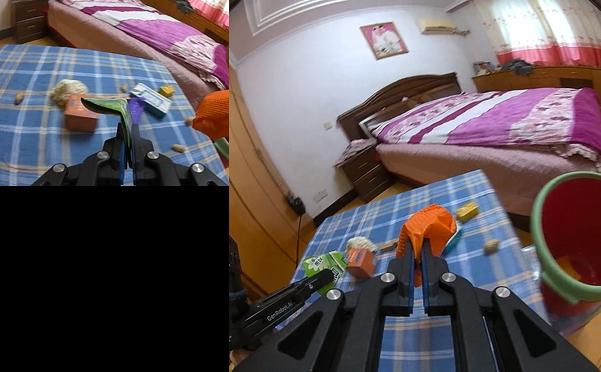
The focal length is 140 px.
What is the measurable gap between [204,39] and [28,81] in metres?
1.733

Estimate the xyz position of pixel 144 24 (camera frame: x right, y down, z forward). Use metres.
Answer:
(0.217, -0.516, 0.974)

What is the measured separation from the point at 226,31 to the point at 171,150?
3047 mm

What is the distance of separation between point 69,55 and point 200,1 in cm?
343.6

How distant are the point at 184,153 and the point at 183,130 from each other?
0.061 metres

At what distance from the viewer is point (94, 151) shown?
0.209 meters

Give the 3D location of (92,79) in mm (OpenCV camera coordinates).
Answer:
(-50, -30, 331)

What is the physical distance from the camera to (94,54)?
415 millimetres

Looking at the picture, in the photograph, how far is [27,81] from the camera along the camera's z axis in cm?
27.4

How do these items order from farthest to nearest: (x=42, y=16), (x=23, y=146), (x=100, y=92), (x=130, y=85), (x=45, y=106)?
(x=42, y=16) > (x=130, y=85) > (x=100, y=92) > (x=45, y=106) > (x=23, y=146)

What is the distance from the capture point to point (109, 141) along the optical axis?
0.098 meters

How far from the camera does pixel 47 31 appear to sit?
4.931 ft

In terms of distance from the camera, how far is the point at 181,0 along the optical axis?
7.929 feet

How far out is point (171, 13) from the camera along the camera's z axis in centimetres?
261.2

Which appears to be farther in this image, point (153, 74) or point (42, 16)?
point (42, 16)

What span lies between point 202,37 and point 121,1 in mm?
1249

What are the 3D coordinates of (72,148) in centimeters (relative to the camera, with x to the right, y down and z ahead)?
(-6.6, 8.5, 20.3)

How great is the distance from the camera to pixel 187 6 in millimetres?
2366

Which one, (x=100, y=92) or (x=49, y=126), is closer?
(x=49, y=126)

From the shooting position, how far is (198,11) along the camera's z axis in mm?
2462

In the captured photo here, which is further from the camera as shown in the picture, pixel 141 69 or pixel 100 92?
pixel 141 69

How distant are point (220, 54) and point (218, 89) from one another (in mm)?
654

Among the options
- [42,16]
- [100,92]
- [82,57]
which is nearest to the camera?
[100,92]
